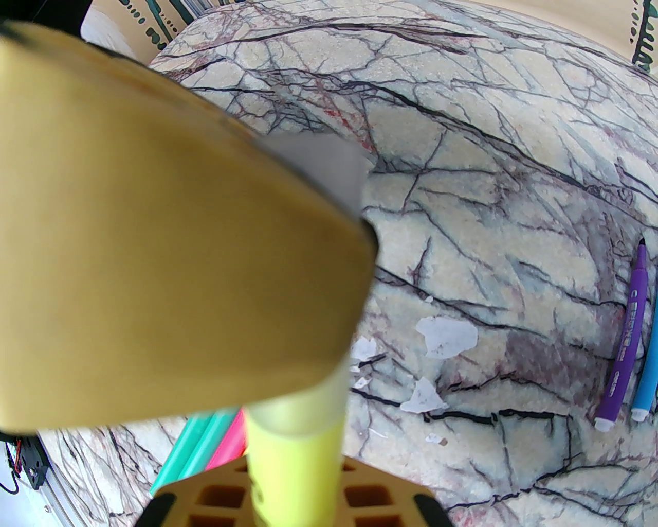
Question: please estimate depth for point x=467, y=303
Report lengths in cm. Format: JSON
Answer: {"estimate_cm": 17.7}

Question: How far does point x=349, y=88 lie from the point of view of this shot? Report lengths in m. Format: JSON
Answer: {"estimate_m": 0.272}

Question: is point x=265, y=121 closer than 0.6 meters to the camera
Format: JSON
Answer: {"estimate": true}

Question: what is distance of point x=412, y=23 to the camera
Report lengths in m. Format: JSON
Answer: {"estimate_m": 0.280}

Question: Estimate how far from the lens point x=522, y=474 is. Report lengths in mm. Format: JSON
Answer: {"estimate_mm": 127}

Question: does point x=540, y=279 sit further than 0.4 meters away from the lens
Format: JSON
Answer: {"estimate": false}

